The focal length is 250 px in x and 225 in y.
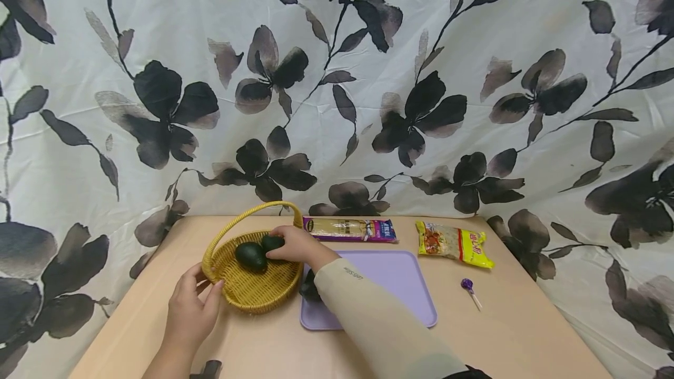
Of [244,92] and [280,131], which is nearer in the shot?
[244,92]

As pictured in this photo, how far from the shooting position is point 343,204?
794 mm

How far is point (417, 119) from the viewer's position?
0.616 meters

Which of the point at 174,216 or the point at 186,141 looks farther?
the point at 174,216

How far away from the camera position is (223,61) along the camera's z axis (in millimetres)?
504

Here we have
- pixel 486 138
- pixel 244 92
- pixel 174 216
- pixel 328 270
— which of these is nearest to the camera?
pixel 328 270

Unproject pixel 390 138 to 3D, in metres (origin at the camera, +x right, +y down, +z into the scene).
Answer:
(0.134, -0.146, 0.635)

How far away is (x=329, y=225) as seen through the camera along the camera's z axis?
73.6 centimetres

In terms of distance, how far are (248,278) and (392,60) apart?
24.93 inches

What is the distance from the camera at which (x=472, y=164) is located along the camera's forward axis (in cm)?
70.0

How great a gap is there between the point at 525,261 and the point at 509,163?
318 millimetres

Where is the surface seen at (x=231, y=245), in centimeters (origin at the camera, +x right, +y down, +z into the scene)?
(-26.7, 15.6, 61.5)

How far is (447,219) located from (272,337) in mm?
662

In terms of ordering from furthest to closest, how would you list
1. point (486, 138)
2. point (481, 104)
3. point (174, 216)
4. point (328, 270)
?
1. point (174, 216)
2. point (486, 138)
3. point (481, 104)
4. point (328, 270)

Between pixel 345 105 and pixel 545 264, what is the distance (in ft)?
2.196

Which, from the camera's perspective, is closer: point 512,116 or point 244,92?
point 244,92

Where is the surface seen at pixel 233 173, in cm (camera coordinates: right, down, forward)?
(-29.2, -5.0, 68.5)

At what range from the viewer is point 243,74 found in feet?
1.653

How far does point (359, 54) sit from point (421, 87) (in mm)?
166

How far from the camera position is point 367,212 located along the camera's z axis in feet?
2.696

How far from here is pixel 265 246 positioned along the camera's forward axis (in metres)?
0.598

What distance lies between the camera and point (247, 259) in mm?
595

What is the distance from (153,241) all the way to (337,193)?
1.623 ft
